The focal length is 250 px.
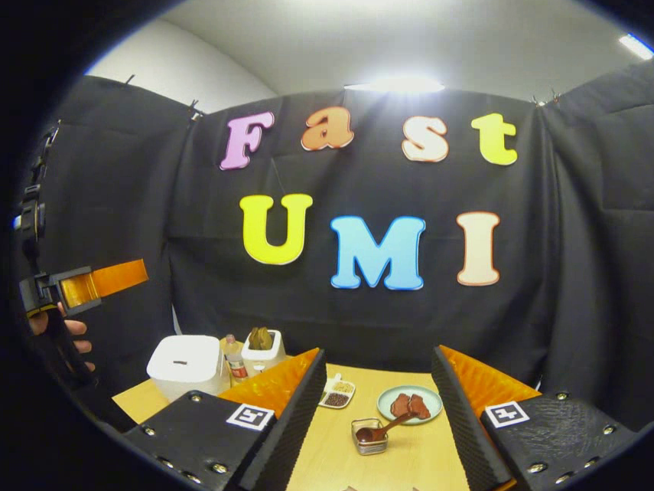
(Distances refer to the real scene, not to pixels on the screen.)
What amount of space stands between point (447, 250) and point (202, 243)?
1.045 meters

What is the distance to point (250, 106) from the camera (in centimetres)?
102.7

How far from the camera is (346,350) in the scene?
0.934 meters

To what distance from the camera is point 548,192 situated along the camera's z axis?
0.647 meters

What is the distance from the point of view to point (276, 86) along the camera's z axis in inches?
97.60

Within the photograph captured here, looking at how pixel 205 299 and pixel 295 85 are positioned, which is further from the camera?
pixel 295 85

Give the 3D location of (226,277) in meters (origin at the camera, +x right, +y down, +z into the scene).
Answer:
(-0.455, 0.157, 1.027)

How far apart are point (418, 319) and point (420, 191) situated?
1.800ft

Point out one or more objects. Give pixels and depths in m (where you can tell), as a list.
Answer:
- small bottle [236,363]: 0.697 m
- wooden table [422,459]
- toaster [261,348]: 0.742 m
- white rice cooker [185,363]
- glass sauce bowl [369,437]

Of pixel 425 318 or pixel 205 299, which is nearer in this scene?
pixel 425 318

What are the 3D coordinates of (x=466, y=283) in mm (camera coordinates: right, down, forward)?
(501, 161, 779)

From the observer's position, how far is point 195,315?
104.2 centimetres

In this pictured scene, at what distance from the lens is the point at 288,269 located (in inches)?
38.57

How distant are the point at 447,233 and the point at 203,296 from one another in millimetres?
1100

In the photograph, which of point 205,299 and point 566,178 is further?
point 205,299

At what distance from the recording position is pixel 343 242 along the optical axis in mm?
922

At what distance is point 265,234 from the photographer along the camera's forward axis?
98.9 cm

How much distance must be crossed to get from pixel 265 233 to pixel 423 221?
623 mm
